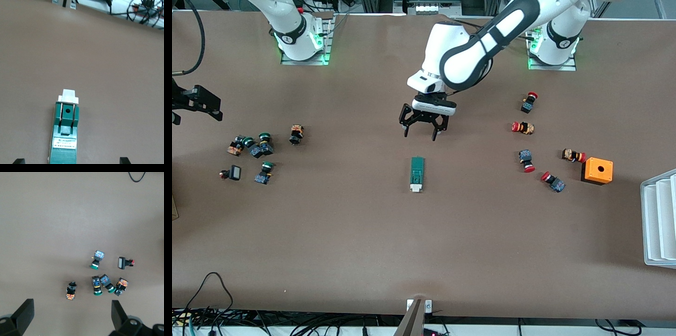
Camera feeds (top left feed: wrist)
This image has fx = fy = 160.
the load switch at pixel (65, 132) left or right of hand:
left
TCP approach distance the load switch at pixel (65, 132) (m):
0.11
